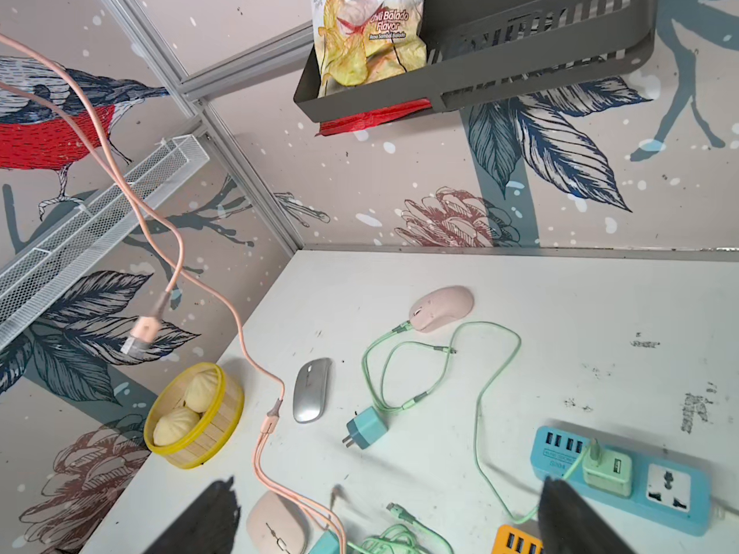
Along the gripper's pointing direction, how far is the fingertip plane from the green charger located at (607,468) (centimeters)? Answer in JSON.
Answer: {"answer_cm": 19.4}
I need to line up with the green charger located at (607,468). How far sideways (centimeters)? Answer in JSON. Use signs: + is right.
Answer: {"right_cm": 20.4}
